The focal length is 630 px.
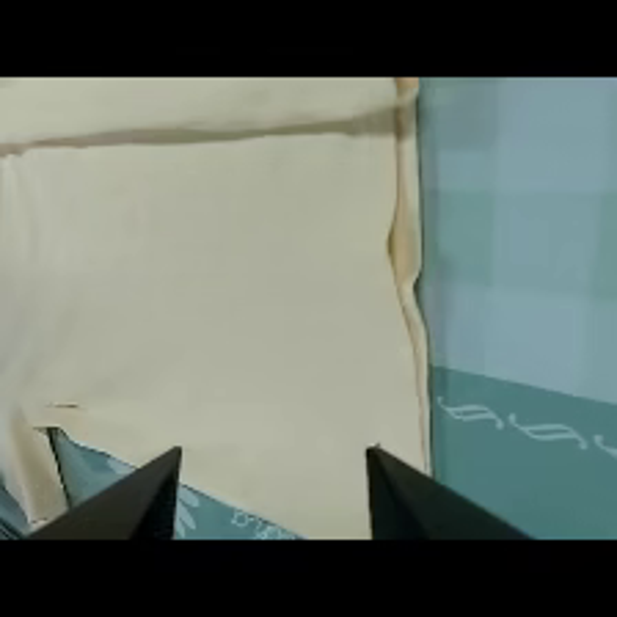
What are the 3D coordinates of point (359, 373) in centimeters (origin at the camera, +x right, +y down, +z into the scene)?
(4.8, 1.6, 32.8)

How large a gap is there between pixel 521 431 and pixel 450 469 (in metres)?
0.05

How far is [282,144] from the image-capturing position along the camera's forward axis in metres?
0.32

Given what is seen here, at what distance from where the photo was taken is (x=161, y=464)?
176 millimetres

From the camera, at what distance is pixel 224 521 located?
447mm

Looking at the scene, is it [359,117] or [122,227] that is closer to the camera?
[359,117]

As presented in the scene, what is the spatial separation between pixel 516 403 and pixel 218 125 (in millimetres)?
206

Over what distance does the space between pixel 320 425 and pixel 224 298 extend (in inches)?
3.70

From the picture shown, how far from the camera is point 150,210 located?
15.43 inches

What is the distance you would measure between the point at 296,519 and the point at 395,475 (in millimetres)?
237

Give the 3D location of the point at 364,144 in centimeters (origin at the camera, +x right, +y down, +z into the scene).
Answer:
(4.4, -9.1, 28.9)

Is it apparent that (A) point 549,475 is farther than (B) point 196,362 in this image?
No

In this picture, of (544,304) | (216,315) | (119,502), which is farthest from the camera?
(216,315)

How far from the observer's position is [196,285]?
387 millimetres

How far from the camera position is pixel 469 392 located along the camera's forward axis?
29.5cm

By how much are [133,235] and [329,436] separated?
18.1 cm

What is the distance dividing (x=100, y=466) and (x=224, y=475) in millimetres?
173

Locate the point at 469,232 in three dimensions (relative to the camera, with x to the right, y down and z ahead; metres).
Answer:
(0.086, -0.047, 0.271)

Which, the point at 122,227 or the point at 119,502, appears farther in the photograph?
the point at 122,227

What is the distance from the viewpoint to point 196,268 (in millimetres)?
383

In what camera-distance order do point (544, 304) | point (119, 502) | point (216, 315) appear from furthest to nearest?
point (216, 315) > point (544, 304) > point (119, 502)

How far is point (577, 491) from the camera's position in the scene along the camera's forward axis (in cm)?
27.5

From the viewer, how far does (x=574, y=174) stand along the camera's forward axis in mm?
237
